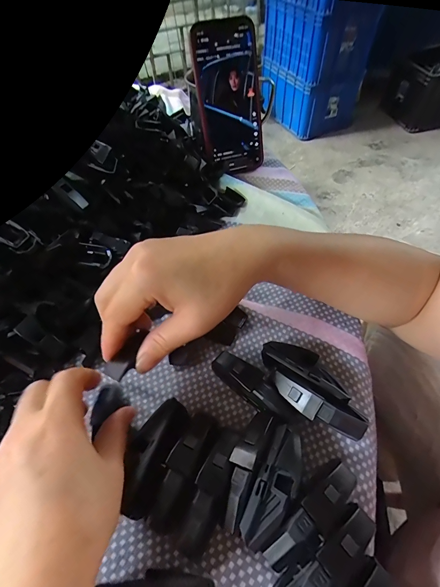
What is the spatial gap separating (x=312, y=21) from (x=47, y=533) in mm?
2362

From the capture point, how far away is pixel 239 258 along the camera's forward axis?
191mm

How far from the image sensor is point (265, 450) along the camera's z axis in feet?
0.662

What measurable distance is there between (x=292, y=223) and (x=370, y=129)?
2.317 metres

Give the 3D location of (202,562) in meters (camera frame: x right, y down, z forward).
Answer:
(-0.011, 0.161, 0.183)

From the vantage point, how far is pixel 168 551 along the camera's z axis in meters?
0.186

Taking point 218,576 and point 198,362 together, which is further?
point 198,362

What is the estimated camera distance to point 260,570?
0.179 meters

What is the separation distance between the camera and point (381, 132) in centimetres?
208.6

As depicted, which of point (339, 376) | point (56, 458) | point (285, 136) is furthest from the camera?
point (285, 136)

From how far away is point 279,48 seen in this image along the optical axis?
2066 millimetres

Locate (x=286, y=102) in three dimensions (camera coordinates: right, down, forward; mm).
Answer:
(462, -1335, 2132)

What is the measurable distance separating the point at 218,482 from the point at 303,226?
26.8 centimetres

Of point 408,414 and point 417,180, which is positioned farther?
point 417,180

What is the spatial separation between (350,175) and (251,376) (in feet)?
6.314

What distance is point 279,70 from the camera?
2.106 m

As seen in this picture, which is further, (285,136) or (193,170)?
(285,136)

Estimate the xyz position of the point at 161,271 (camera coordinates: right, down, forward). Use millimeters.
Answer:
(-34, -13, 178)

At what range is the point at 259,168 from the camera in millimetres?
425

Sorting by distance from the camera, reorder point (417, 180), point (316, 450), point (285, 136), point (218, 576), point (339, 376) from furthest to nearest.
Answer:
point (285, 136) > point (417, 180) > point (339, 376) > point (316, 450) > point (218, 576)

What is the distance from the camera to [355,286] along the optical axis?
24.1cm

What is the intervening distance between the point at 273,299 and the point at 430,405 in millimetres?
223

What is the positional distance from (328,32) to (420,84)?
85.6 centimetres
